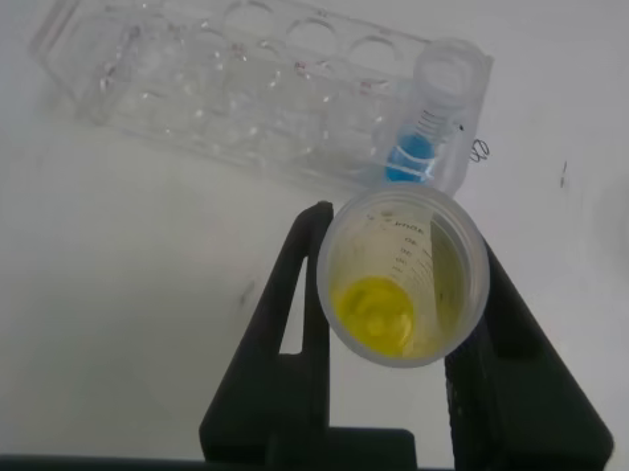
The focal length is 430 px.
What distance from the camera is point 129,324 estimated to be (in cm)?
26.4

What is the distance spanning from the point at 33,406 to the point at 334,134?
242 millimetres

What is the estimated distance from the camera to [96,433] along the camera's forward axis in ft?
0.814

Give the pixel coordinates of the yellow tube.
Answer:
[399, 278]

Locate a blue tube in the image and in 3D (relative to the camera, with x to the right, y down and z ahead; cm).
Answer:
(436, 110), at (5.2, -5.3, 18.0)

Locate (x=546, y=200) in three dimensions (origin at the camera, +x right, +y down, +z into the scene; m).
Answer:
(0.160, -0.024, 0.285)

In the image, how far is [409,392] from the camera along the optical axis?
251mm

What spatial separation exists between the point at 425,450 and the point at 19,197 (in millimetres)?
297

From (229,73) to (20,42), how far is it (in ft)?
0.502

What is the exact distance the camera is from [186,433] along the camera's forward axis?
0.247 m

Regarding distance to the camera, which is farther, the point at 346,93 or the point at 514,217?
the point at 346,93

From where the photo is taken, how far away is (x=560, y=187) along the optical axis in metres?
0.287

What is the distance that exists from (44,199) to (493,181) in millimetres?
297

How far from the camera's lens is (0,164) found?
0.295m

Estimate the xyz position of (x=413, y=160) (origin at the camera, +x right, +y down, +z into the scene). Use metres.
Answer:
(0.055, -0.041, 0.234)

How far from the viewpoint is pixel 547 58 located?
318mm

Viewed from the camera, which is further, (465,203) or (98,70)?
(98,70)

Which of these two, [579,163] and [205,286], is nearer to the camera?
[205,286]

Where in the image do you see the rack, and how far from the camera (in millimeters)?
(244, 89), 302 millimeters

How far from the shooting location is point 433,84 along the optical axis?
0.177m
